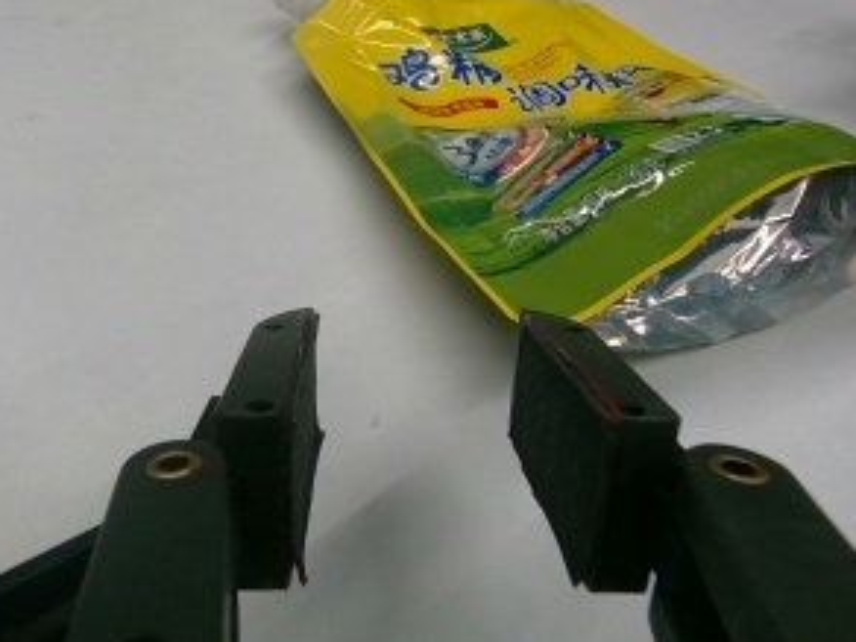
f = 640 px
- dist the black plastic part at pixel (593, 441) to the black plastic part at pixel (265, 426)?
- Around 4.5 centimetres.
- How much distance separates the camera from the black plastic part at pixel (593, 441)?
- Around 8.7 centimetres.
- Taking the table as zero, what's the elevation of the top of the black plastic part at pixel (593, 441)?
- Around 4.8 centimetres.
